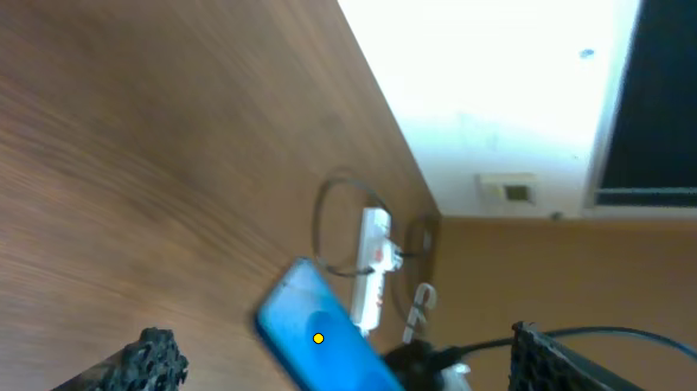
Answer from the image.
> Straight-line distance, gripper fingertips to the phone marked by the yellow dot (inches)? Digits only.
4.5
